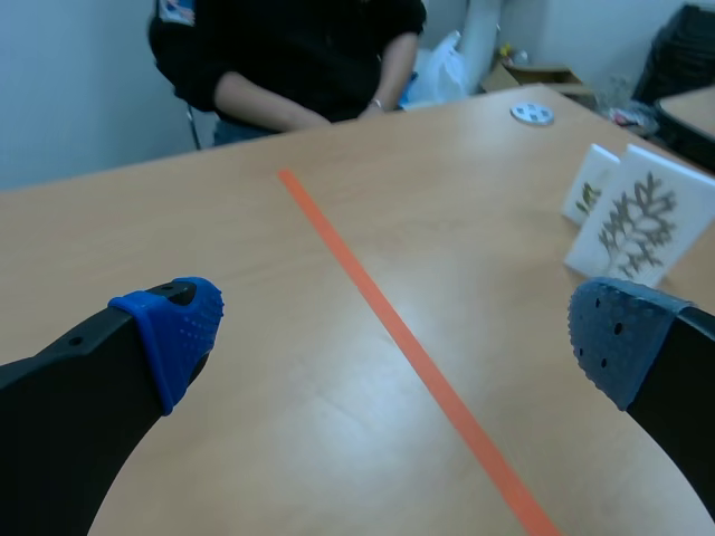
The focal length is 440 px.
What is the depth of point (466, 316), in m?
0.443
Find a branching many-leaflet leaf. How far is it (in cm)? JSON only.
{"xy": [639, 214], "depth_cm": 42.4}
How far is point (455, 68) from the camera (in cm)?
179.7
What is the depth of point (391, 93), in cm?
91.1
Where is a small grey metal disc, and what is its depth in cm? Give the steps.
Location: (533, 113)
Endpoints: (509, 112), (553, 116)
Apparent size = sqrt((553 - 509)^2 + (116 - 112)^2) = 44 px
Real size ≈ 7.6 cm
Depth = focal length * real size / apparent size = 440 * 7.6 / 44 = 76.0 cm
